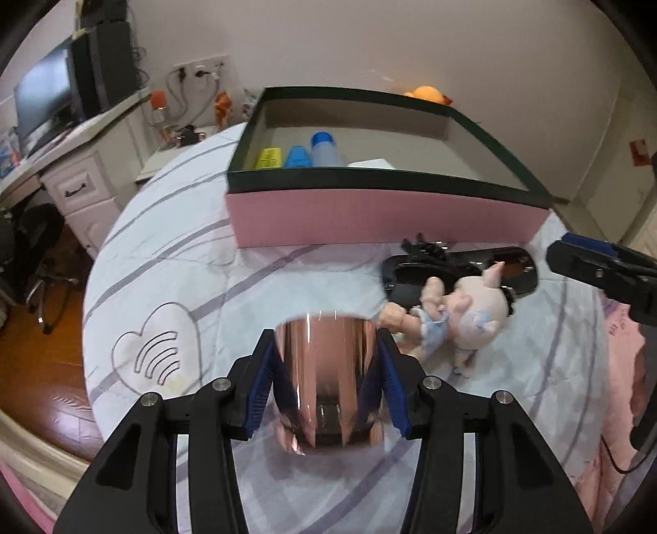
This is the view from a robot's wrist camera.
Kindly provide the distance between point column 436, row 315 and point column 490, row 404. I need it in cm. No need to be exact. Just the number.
5

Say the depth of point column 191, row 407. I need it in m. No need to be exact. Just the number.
0.06

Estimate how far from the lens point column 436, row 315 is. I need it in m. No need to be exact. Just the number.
0.11

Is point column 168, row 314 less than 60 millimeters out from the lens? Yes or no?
No.

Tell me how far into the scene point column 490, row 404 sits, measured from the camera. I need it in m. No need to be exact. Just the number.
0.06

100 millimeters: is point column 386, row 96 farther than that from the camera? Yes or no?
Yes.

